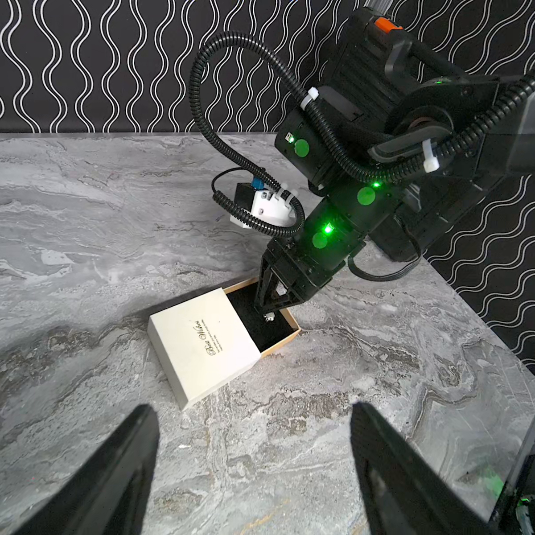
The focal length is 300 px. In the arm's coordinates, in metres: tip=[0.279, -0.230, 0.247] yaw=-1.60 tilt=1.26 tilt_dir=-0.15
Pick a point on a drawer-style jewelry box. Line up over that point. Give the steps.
Drawer-style jewelry box: pixel (200, 343)
Spot straight below the gripper: (156, 508)
Error right in the image ≈ 0.012 m
Error up in the image ≈ 0.126 m
Image right, in the arm's axes = (cos(yaw), sin(yaw)) = (cos(-1.60), sin(-1.60)) = (-0.029, -1.000)
Image up, in the arm's axes = (-sin(yaw), cos(yaw)) = (1.000, -0.029)
Move = error right * image right + error up * image up = 0.012 * (-0.029, -1.000) + 0.126 * (1.000, -0.029) = (0.126, -0.016) m
New position = tip + move = (0.279, -0.230) + (0.126, -0.016) = (0.405, -0.246) m
Length of the move = sqrt(0.126^2 + (-0.016)^2) = 0.127 m
Lined up before moving (within 0.02 m)? 0.127 >= 0.02, so no
